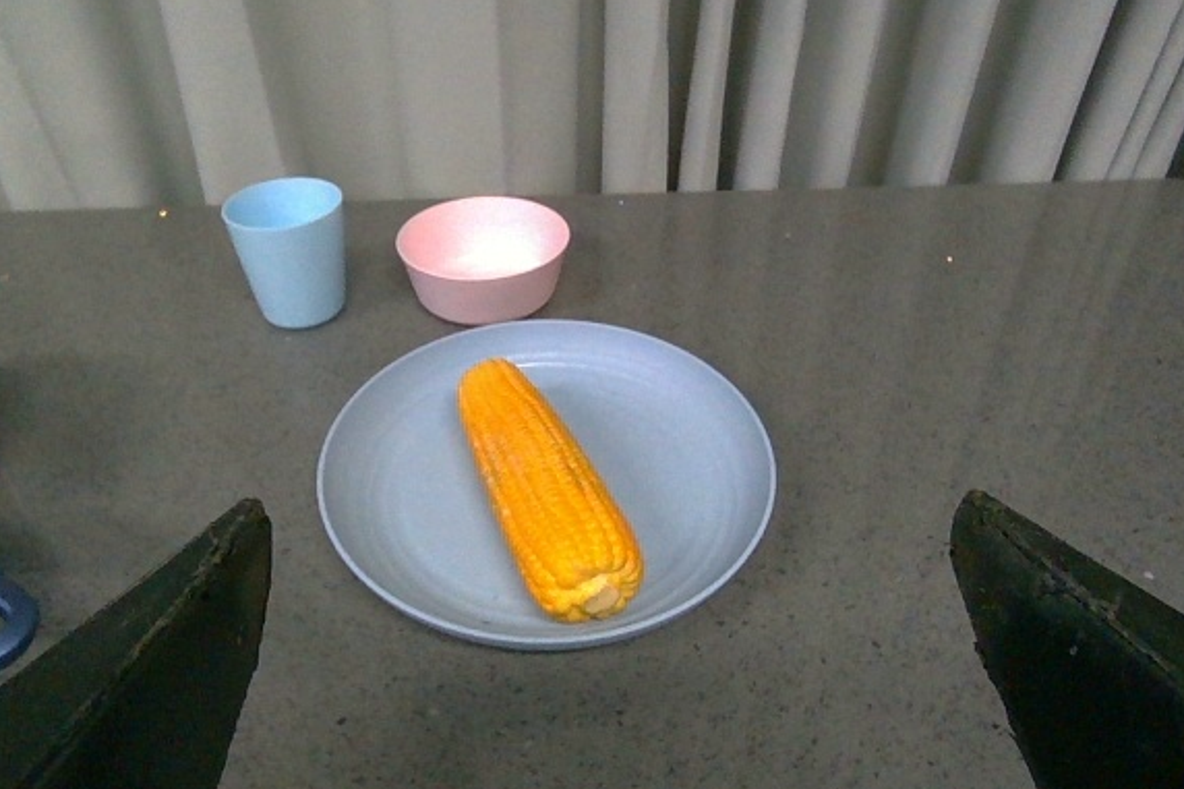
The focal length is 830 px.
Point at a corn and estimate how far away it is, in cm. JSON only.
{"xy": [570, 539], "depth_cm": 34.5}
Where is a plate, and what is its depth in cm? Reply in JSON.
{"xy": [675, 442], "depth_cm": 45.2}
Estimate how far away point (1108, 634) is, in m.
0.07
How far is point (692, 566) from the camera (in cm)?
37.5
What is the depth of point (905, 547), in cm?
39.5
